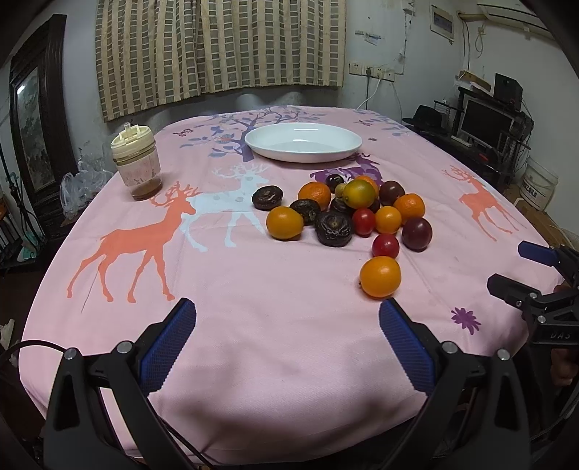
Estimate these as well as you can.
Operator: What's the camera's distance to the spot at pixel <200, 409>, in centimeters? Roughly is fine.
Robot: Depth: 11 centimeters.
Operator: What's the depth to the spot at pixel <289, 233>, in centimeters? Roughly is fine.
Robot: The camera is 24 centimeters from the spot at pixel <289, 233>.
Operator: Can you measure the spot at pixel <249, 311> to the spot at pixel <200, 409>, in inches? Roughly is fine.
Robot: ~4 inches
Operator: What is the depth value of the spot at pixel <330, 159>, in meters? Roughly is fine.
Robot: Maybe 0.38 meters.
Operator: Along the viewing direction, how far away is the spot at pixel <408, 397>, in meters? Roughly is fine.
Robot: 0.11 meters or so.
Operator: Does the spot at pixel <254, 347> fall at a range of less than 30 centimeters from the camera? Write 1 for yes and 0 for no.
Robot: 1
